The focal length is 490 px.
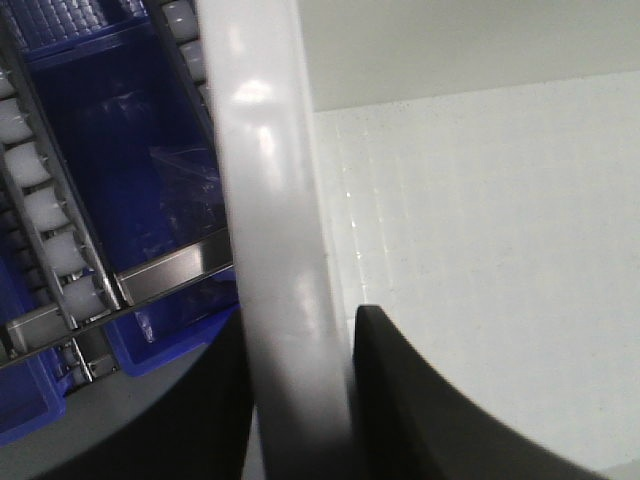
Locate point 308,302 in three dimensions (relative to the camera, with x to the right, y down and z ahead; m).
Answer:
(0.000, 0.015, 0.090)

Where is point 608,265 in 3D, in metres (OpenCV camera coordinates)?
(0.196, 0.031, 0.323)

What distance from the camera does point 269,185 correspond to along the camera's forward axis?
8.9 centimetres

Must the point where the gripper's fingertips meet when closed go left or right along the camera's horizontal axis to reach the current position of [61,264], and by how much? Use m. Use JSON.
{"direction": "left", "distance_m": 0.178}

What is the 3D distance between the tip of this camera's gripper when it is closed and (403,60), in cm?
16.7

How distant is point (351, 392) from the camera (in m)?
0.094

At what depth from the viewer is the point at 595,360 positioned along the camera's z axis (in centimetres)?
31.7

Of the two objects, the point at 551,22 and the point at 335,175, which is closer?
the point at 551,22

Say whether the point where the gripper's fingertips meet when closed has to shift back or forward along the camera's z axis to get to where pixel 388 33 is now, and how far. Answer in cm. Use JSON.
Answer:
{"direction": "forward", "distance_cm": 8.5}

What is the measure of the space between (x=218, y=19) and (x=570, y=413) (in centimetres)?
33.0

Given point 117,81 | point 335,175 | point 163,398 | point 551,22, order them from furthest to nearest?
point 117,81
point 335,175
point 551,22
point 163,398

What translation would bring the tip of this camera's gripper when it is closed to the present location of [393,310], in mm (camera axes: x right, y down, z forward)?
(52, 25, 176)

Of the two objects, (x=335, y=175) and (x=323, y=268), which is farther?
(x=335, y=175)

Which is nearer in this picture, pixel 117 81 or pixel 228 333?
pixel 228 333

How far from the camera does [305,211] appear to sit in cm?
9.0

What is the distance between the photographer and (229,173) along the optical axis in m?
0.090

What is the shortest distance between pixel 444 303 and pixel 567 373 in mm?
93

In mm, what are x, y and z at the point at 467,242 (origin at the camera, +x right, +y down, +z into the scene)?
(100, 15, 308)

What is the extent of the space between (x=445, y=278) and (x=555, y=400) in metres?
0.105

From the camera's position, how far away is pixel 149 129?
2.896ft

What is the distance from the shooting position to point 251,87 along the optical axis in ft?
0.290

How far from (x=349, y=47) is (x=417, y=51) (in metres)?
0.040

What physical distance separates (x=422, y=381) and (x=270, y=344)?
27 mm

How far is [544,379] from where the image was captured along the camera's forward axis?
0.310 metres

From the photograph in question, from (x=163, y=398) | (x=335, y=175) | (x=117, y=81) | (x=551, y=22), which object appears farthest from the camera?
(x=117, y=81)

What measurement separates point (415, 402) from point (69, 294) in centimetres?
34.2

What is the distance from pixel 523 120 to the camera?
0.320 metres
